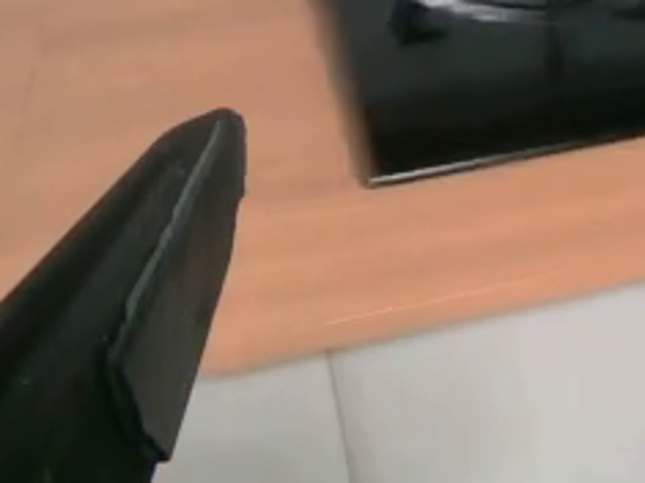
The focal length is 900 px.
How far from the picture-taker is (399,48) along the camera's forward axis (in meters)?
0.604

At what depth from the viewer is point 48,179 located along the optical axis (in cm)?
55.4

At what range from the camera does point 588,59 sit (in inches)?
22.24

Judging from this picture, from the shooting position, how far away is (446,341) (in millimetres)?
484

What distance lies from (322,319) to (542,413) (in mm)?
184

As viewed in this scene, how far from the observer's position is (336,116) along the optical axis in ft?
1.834

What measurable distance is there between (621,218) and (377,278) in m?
0.134

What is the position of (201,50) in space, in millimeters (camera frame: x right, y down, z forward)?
(-79, -131, 636)

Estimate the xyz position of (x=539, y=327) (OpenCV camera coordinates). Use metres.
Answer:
(0.120, 0.048, 0.490)

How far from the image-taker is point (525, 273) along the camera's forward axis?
0.450 metres

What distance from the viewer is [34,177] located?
21.98 inches

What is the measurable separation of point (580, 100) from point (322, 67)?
0.174 m

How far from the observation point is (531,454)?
580 mm

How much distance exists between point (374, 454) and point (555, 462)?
0.124 m

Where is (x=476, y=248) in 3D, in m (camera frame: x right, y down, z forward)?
(0.080, 0.004, 0.465)

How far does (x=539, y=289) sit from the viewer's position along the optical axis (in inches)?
17.82

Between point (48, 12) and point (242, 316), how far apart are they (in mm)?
363

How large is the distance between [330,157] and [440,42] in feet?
0.437
